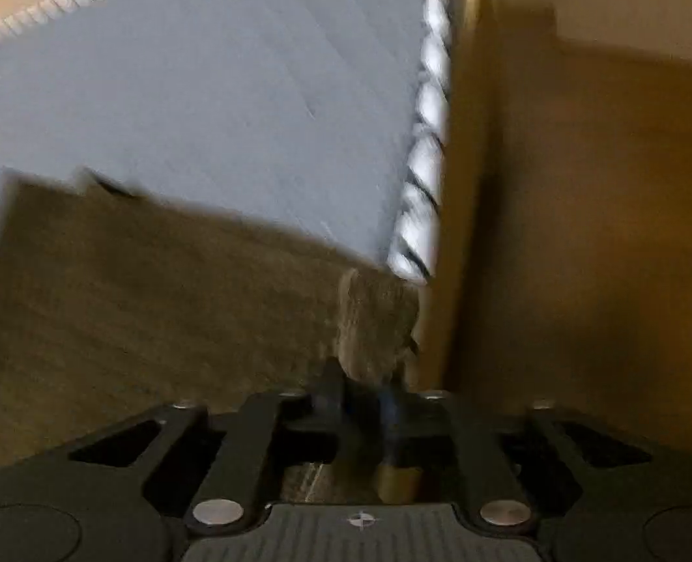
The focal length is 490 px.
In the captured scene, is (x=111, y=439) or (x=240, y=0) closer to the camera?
(x=111, y=439)

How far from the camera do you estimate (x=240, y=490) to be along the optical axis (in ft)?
0.210

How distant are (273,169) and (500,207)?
396 millimetres

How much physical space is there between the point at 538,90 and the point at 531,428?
64.6cm

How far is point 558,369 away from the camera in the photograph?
0.474 m

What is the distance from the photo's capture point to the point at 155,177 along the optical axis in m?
0.254

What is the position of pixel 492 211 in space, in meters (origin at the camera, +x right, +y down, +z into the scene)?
(0.173, -0.082, 0.558)

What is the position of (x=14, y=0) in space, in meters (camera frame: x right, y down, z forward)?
(-0.431, -0.350, 0.443)

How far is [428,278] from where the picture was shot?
0.186m

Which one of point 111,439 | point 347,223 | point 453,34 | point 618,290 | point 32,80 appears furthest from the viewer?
point 618,290

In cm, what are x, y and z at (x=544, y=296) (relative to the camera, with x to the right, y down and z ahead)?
(21.6, 1.9, 50.5)

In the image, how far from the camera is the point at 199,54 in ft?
0.949

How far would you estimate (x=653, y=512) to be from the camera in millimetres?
51

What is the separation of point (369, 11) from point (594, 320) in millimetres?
396

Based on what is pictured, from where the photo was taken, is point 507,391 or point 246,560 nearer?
point 246,560

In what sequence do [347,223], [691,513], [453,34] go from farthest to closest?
[453,34] > [347,223] > [691,513]

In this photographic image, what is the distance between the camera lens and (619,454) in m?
0.071

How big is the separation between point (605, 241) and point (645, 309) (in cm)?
9.2

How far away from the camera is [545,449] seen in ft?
0.247

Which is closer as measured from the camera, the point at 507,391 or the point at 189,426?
the point at 189,426

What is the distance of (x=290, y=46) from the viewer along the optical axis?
263mm

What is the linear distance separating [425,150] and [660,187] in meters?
0.470
